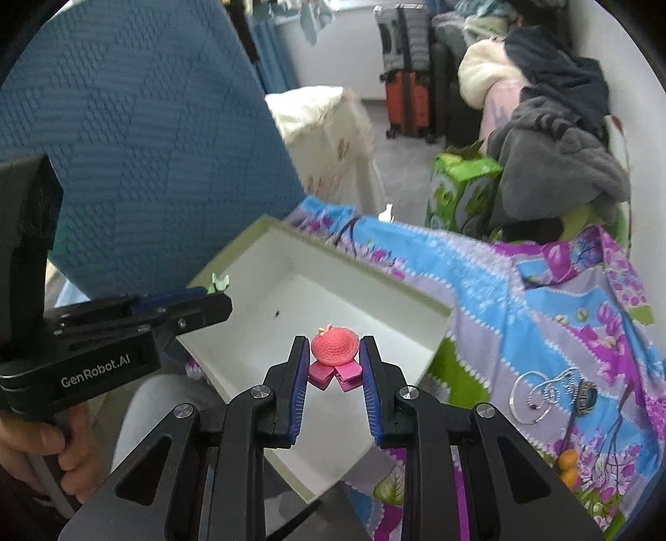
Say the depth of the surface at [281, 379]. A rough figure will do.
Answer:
approximately 9 centimetres
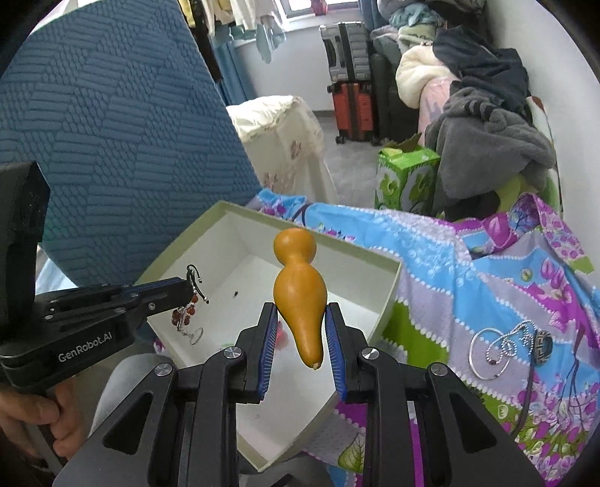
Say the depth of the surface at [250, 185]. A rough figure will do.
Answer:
approximately 41 centimetres
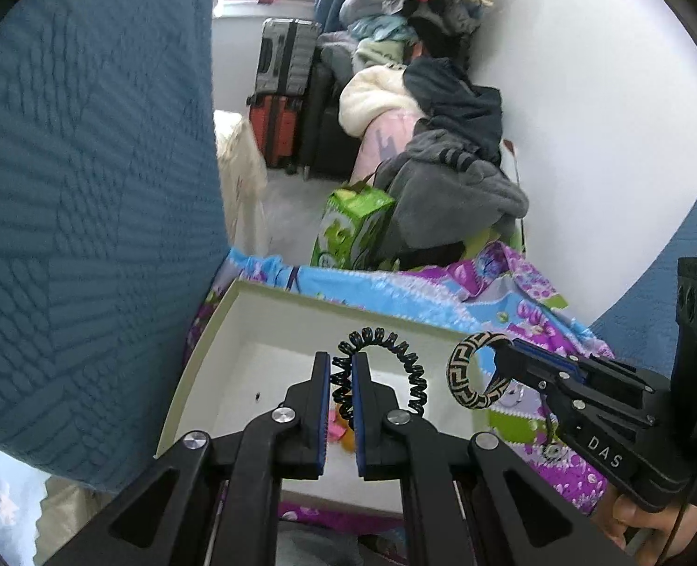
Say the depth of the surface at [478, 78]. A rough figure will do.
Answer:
approximately 100 centimetres
